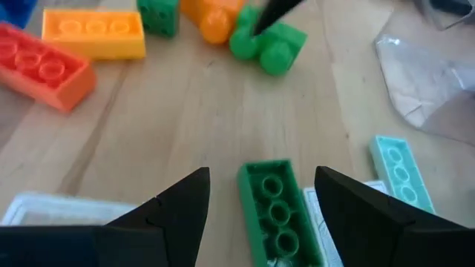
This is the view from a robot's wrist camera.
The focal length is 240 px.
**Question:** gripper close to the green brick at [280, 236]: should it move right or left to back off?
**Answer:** left

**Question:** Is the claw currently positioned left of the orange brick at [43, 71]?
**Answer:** no

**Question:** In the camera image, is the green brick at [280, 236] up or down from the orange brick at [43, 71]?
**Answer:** down

